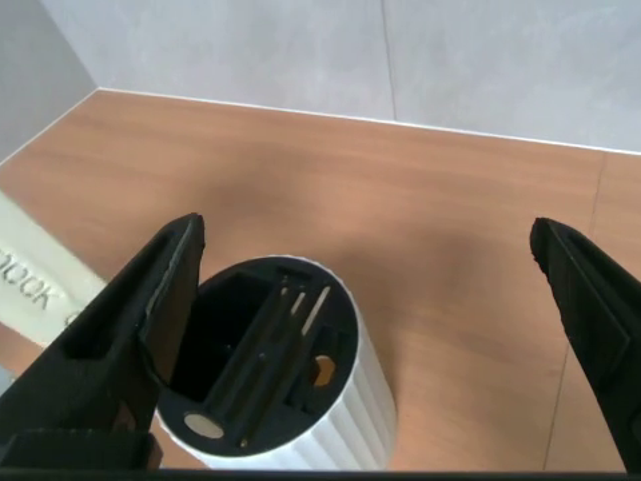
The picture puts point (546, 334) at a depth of 47.4 centimetres.
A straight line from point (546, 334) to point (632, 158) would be 29.9 centimetres long.
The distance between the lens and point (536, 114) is 60.1 centimetres.
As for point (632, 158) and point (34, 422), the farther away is point (632, 158).
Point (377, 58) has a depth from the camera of 65.7 centimetres.
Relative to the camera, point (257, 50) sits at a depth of 75.2 centimetres.
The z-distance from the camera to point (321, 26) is 66.2 centimetres.
